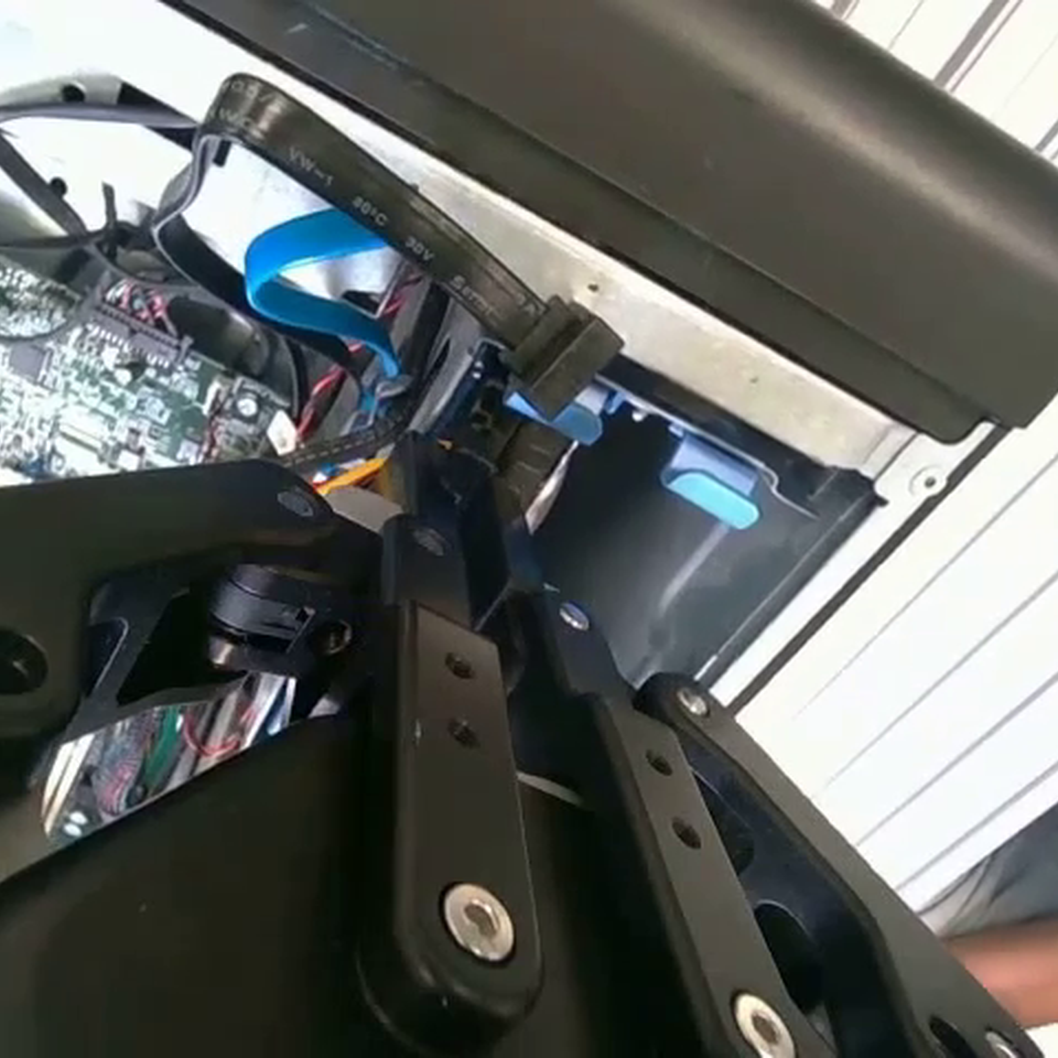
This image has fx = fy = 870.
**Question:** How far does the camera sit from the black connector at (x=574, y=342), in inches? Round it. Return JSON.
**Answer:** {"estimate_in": 4}

